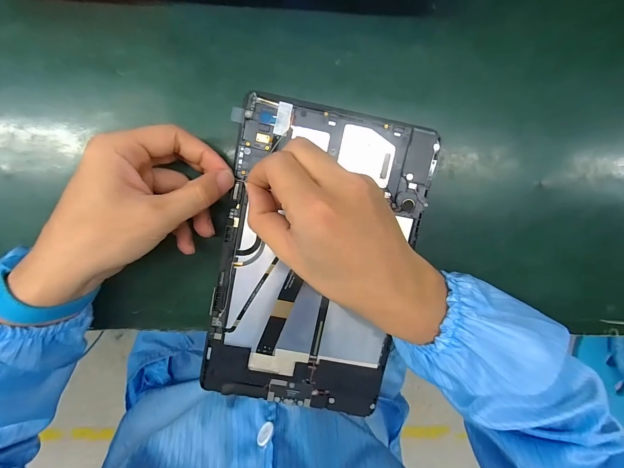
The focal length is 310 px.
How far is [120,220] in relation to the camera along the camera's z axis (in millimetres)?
187

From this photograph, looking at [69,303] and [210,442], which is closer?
[69,303]

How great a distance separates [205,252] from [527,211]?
0.29 m

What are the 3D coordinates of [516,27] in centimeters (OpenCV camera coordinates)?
(17.1, -17.3, 25.8)

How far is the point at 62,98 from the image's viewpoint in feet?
0.82

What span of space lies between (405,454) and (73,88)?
806mm

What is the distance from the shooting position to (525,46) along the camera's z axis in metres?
0.26

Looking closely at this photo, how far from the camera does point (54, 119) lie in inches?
9.78

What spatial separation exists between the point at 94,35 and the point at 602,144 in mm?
431

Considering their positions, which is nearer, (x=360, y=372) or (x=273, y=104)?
(x=273, y=104)

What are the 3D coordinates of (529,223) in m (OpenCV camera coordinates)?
(0.198, -0.009, 0.280)

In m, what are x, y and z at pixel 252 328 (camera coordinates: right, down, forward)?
(-0.049, 0.079, 0.256)

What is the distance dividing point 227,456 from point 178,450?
0.05 m

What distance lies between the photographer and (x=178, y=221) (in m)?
0.20

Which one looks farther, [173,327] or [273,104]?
[173,327]

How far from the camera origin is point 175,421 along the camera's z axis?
1.013 feet

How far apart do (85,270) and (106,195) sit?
47 mm

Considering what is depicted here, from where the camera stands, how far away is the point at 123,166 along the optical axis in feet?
0.62

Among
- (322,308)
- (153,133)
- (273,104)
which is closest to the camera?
(153,133)

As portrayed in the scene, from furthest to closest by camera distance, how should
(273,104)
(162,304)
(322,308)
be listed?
1. (162,304)
2. (322,308)
3. (273,104)

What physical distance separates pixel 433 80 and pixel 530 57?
0.09 meters

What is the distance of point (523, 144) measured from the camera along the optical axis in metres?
0.27

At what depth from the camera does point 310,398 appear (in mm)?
263
